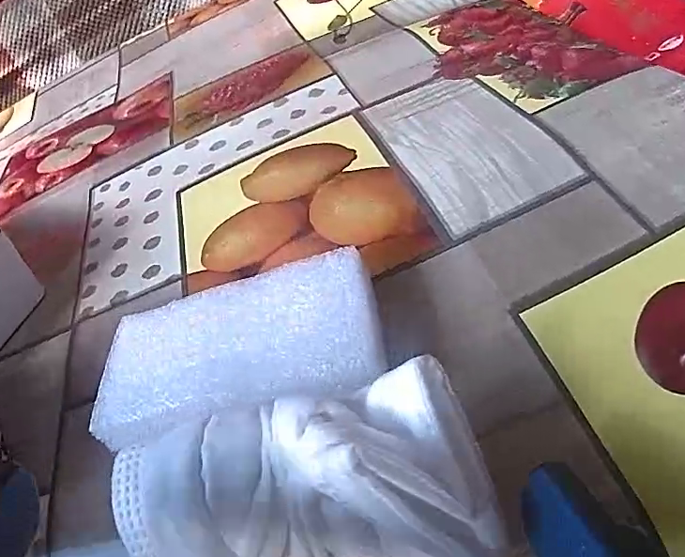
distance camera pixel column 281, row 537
114 millimeters
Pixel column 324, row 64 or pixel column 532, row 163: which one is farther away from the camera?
Pixel column 324, row 64
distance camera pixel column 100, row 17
624 millimeters
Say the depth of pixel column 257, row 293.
177 millimeters
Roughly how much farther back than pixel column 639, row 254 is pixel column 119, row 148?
188 millimeters
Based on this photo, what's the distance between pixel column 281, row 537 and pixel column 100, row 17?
698 millimeters
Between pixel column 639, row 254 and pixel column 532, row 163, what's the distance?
59 millimeters
